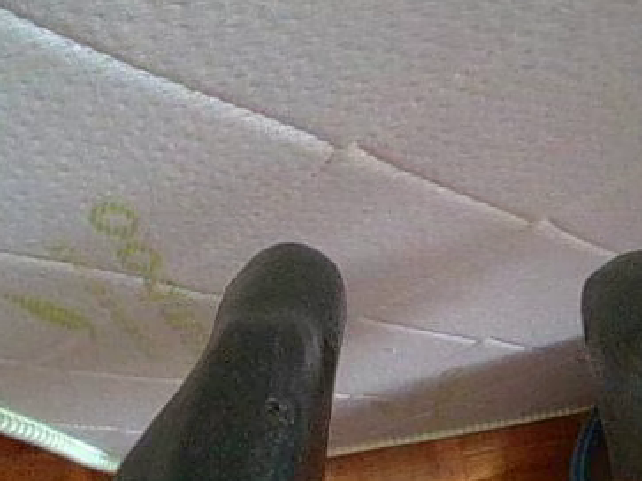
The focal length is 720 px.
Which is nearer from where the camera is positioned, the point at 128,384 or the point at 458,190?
the point at 458,190

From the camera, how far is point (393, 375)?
18.62 inches

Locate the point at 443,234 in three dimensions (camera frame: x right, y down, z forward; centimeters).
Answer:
(4.8, -0.2, 28.1)

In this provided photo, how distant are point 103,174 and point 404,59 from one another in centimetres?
9.5

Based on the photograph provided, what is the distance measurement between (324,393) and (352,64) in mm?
126

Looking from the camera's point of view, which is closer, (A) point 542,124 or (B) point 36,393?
(A) point 542,124

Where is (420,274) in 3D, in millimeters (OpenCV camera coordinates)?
(44, 15, 316)

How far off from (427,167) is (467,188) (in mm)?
24

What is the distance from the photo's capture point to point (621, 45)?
189mm

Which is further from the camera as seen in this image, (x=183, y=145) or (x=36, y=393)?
(x=36, y=393)

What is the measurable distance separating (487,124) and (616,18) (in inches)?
1.98

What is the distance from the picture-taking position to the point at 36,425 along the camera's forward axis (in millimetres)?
460

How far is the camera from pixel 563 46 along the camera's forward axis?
188mm

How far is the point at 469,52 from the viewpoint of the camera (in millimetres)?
187

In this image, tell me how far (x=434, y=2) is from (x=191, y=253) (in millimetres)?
139

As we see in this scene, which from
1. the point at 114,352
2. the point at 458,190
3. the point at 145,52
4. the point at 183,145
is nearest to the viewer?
the point at 145,52

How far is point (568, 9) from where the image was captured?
0.577 ft

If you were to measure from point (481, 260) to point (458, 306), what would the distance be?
5.9 cm

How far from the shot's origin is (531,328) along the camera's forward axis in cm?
41.9

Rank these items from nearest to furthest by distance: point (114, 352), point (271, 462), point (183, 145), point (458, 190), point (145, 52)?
point (271, 462) < point (145, 52) < point (183, 145) < point (458, 190) < point (114, 352)

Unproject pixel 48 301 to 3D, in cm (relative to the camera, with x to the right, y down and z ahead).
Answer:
(-10.5, 2.4, 29.4)

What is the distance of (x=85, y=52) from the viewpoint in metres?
0.173

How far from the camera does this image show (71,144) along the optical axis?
0.205 meters
